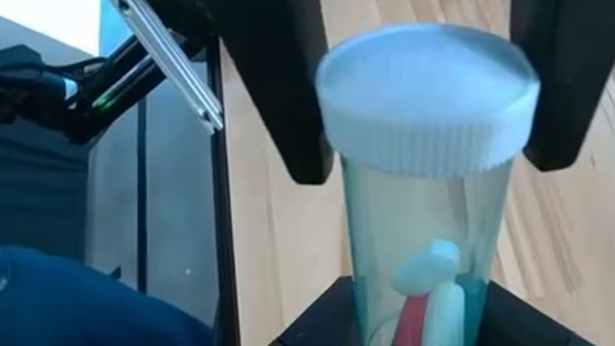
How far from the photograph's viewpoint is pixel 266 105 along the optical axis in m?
0.077

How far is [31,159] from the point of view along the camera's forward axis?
2.363m

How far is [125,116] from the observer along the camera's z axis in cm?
245.0

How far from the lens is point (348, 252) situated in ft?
1.141

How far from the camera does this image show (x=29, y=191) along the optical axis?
2.301 meters

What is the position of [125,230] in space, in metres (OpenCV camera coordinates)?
(-0.767, 0.253, 2.202)

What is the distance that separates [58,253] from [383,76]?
2498 millimetres

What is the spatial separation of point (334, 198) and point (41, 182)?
7.605 feet

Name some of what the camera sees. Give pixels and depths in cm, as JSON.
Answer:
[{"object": "green pill bottle", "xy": [426, 226], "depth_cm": 6.6}]

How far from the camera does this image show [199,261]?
5.910ft

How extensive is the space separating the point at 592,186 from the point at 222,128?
339mm

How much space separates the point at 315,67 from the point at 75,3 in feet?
10.332

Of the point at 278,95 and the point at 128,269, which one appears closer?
the point at 278,95

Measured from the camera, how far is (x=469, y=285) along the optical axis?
73mm

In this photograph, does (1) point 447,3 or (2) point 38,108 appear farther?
(2) point 38,108

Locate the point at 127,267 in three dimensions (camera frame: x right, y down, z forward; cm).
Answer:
(-73.8, 39.6, 212.3)

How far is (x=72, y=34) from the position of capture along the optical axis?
276.0 centimetres

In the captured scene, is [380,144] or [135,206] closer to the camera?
[380,144]
